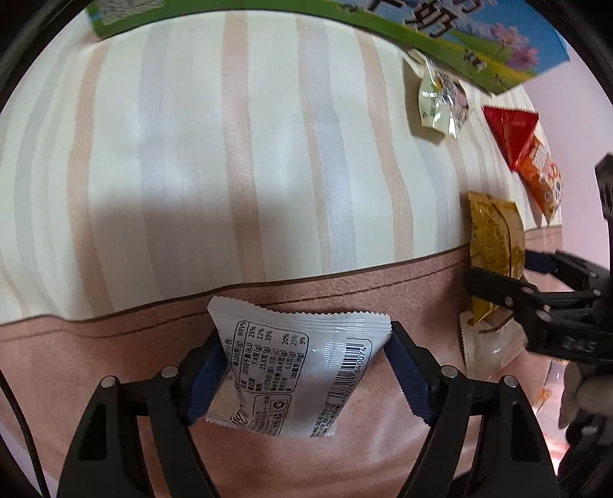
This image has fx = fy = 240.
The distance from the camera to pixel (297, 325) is 10.1 cm.
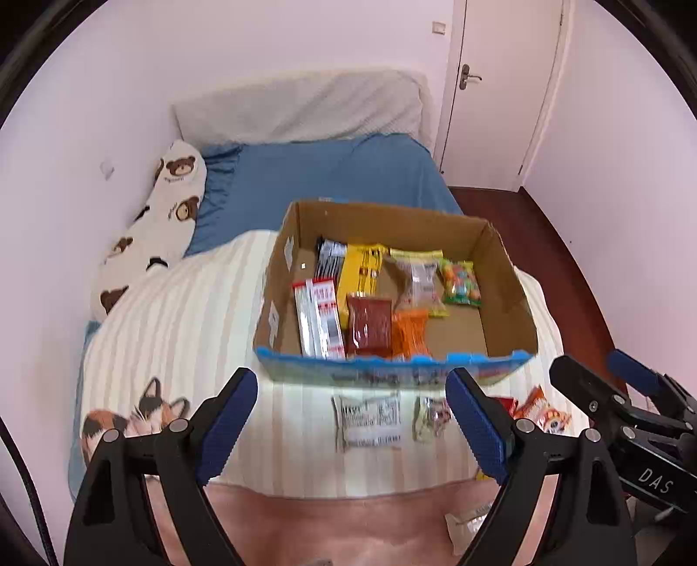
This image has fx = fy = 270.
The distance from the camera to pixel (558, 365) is 10.5 cm.
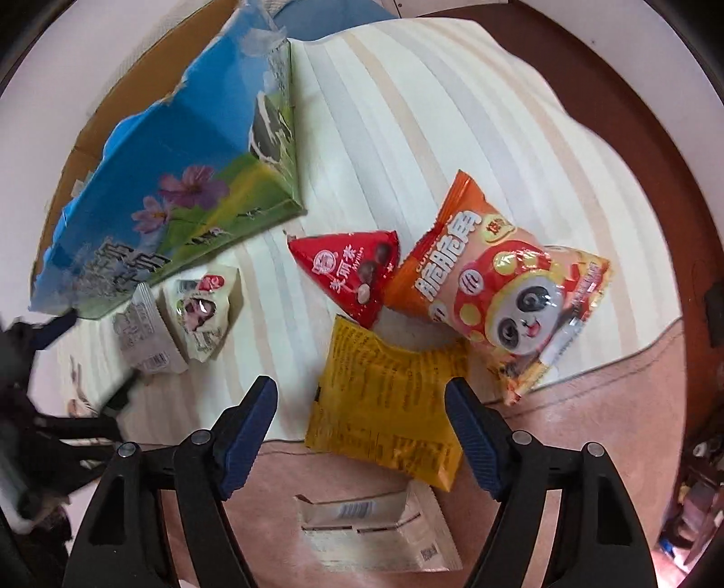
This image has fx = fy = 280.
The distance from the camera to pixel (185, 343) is 20.4 cm.
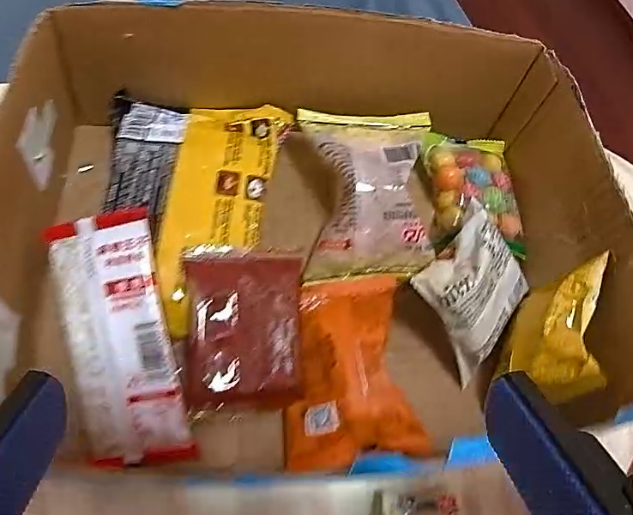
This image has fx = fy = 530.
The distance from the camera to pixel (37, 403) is 9.0 cm.
